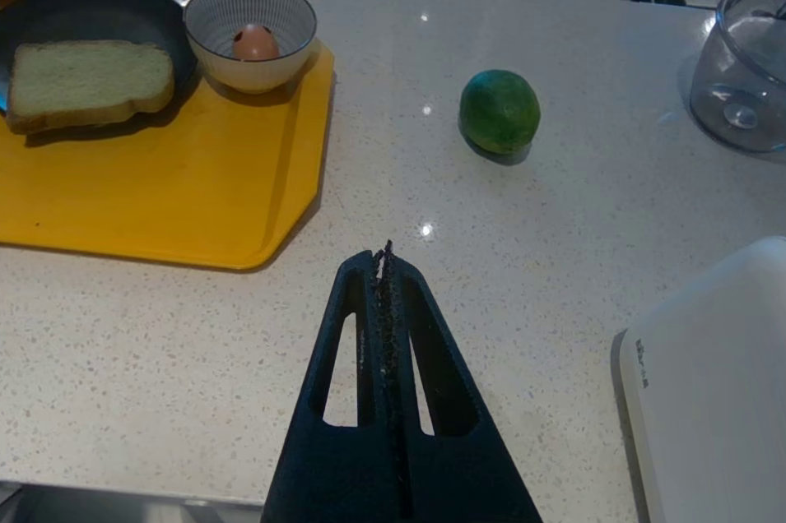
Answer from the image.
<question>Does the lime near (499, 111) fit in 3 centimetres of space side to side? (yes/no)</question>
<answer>no</answer>
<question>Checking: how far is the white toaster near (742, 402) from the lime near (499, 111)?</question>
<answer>~27.8 centimetres</answer>
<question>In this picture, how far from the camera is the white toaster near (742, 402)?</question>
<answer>~27.2 centimetres</answer>
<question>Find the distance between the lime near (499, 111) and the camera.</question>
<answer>~44.2 centimetres</answer>
